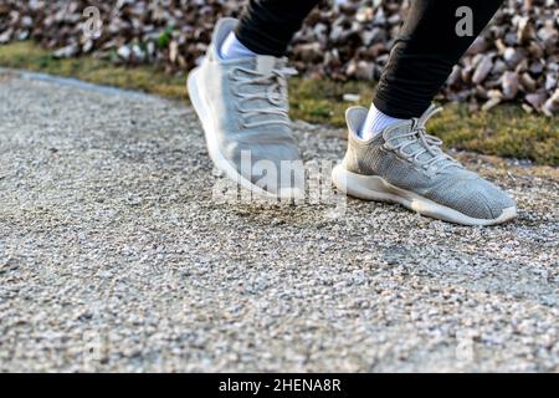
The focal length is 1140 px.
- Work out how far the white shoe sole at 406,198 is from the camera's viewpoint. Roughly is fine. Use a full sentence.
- The white shoe sole at 406,198 sits 1.7 meters from the camera.
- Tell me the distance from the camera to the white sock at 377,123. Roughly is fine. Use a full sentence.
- The distance between the lens and the white sock at 377,123 is 1.7 meters.
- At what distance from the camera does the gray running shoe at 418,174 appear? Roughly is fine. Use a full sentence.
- The distance between the lens and the gray running shoe at 418,174 is 1.7 meters.
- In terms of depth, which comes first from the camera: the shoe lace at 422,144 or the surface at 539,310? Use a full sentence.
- Between the shoe lace at 422,144 and the surface at 539,310, the one more in the foreground is the surface at 539,310.
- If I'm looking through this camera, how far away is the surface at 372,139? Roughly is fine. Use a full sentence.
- In camera coordinates, the surface at 372,139 has a depth of 1.7 meters.
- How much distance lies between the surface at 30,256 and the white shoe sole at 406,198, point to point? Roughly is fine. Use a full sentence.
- distance from the surface at 30,256 to the white shoe sole at 406,198 is roughly 0.6 meters
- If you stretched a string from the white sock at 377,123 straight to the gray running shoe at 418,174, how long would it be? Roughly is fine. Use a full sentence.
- The distance separating the white sock at 377,123 and the gray running shoe at 418,174 is roughly 0.1 meters.
